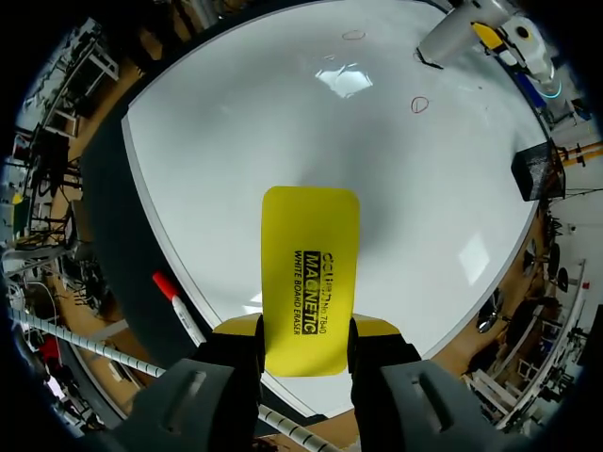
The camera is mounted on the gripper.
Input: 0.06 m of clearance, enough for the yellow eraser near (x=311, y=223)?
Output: Yes
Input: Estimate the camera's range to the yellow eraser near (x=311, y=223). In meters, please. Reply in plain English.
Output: Around 0.093 m.
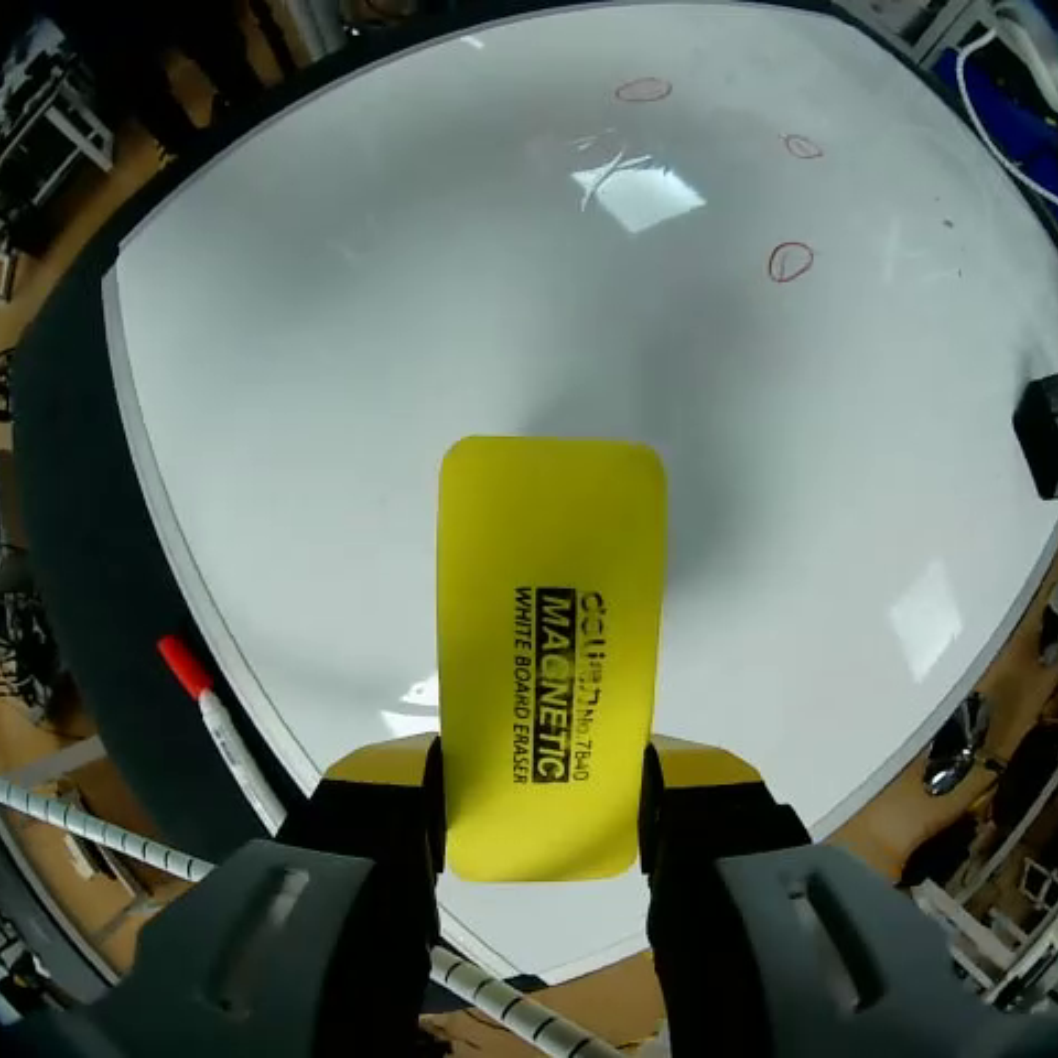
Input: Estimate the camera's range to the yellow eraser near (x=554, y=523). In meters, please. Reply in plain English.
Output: Around 0.089 m.
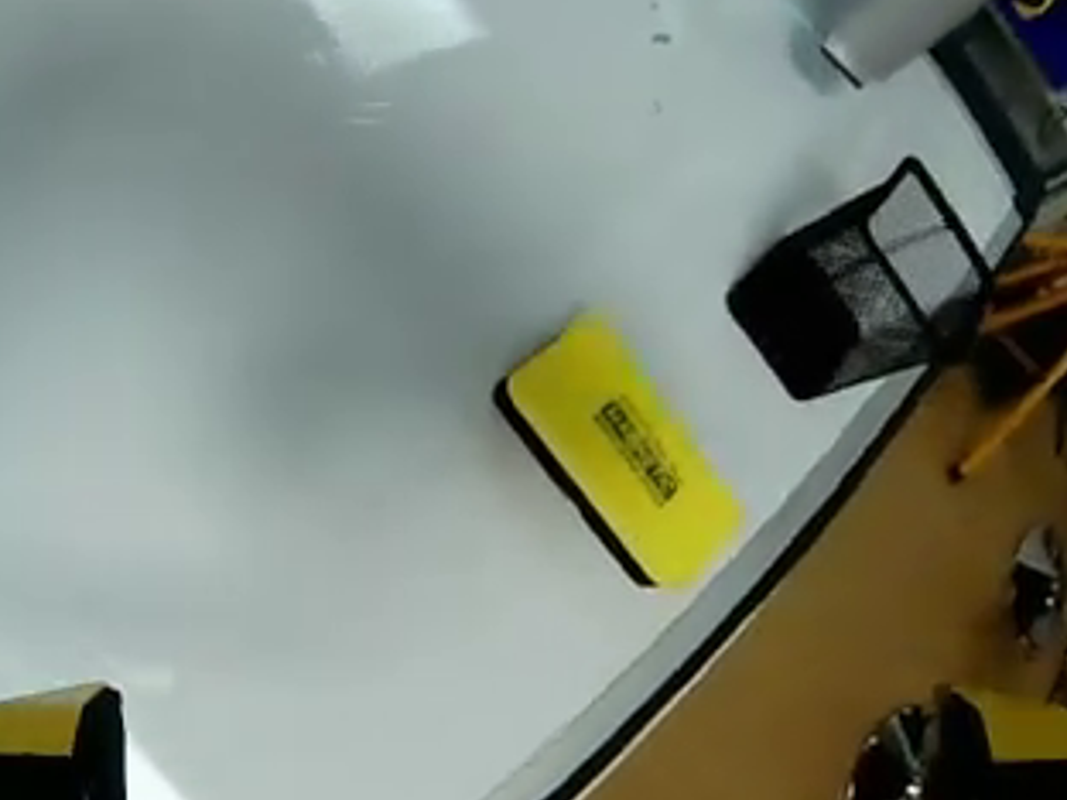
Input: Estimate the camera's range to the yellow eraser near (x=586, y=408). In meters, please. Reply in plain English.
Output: Around 0.274 m.
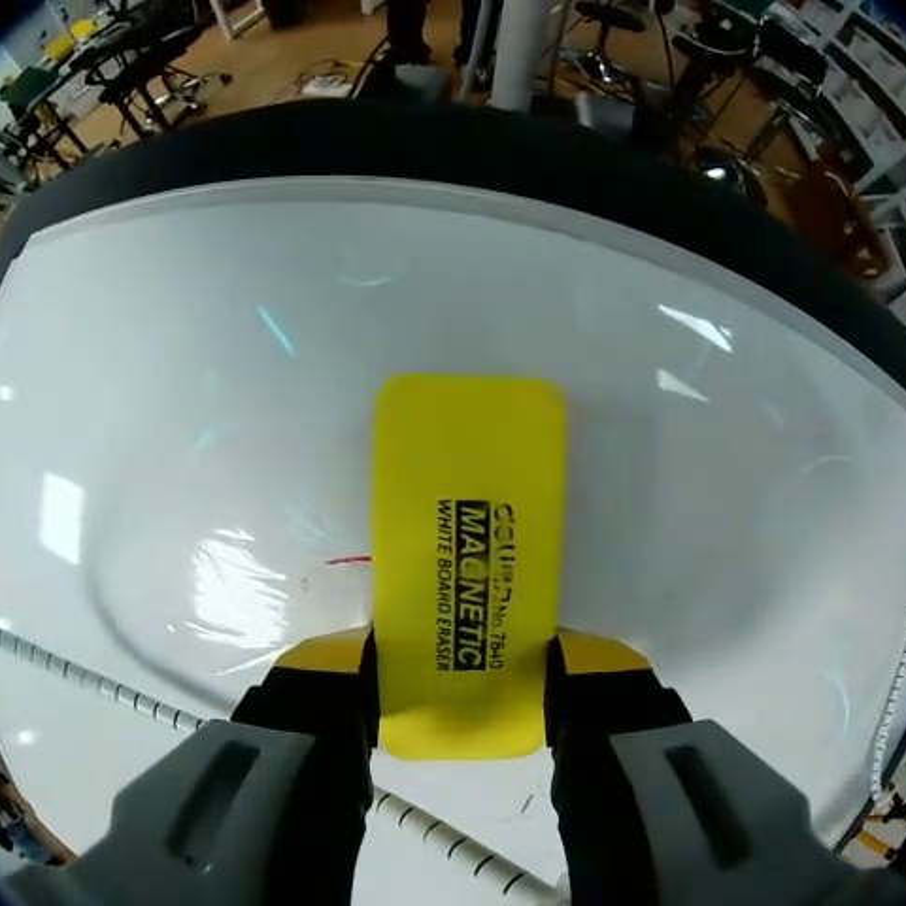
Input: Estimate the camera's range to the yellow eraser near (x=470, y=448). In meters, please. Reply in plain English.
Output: Around 0.089 m.
